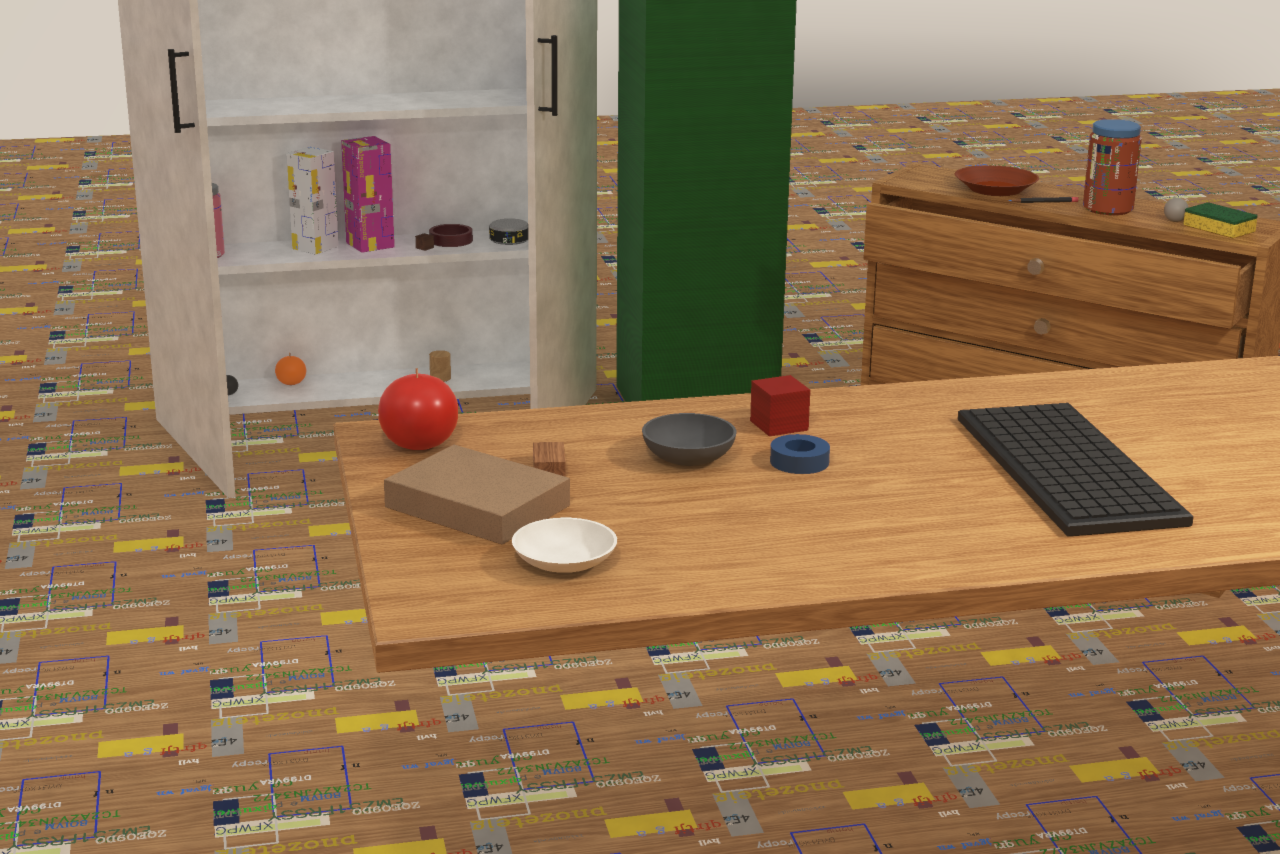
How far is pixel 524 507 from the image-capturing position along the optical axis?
6.000 ft

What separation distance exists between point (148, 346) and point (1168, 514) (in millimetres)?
2997

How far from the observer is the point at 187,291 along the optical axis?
3576 mm

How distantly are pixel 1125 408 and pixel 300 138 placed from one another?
2.269m

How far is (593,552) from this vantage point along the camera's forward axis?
1.789 metres

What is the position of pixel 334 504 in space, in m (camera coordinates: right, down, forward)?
(-0.569, 0.144, 3.578)

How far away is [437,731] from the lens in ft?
9.318

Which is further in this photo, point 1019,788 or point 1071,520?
point 1019,788

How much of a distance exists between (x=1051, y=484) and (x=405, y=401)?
0.661 metres

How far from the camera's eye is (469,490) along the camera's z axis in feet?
6.079

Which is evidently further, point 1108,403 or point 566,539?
point 1108,403

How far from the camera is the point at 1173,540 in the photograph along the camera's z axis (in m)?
1.837

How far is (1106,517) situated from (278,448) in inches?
90.25

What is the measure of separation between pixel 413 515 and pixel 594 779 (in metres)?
0.964

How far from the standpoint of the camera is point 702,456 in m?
1.961

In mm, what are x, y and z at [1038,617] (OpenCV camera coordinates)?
(663, 317, 3192)

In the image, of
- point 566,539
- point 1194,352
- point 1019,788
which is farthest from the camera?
point 1194,352

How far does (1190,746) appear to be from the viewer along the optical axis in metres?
2.823

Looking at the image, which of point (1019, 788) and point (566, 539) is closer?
point (566, 539)

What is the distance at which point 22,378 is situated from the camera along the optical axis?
4.165 m

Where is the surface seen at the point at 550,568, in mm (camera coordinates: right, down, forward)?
(-81, 128, 1737)

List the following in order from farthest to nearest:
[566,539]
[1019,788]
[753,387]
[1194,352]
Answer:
1. [1194,352]
2. [1019,788]
3. [753,387]
4. [566,539]

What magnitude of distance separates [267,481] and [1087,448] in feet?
6.716
